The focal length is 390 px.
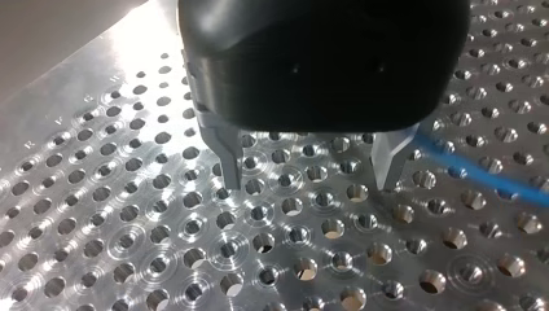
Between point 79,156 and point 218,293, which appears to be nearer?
point 218,293

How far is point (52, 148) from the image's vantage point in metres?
0.208

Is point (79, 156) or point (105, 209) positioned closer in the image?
point (105, 209)

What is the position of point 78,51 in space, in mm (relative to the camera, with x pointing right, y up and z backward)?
(-133, 77, -262)

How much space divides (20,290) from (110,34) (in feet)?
0.587

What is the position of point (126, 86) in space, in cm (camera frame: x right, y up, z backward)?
(-9.0, 4.8, -23.2)

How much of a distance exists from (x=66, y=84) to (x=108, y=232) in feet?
0.391

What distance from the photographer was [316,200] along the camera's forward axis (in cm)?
16.7

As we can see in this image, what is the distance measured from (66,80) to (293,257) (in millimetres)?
187

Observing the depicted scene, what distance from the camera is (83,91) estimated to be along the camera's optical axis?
0.235 metres

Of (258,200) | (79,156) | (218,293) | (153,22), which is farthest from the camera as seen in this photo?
(153,22)

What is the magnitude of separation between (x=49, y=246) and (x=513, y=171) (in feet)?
0.651

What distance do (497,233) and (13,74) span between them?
29.0 cm

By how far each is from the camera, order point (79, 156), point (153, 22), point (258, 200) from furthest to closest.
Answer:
point (153, 22) > point (79, 156) > point (258, 200)

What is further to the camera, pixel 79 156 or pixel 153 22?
pixel 153 22

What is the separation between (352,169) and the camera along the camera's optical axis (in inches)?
6.88

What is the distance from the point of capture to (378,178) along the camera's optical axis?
0.165 metres

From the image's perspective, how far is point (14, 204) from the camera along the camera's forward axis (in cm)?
18.8

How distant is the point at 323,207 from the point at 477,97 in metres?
0.096

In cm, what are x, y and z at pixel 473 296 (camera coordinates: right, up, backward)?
(6.6, -4.4, -13.5)

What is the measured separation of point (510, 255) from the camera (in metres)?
0.142

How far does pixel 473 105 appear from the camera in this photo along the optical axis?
18.7 cm

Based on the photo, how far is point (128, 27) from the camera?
0.272m
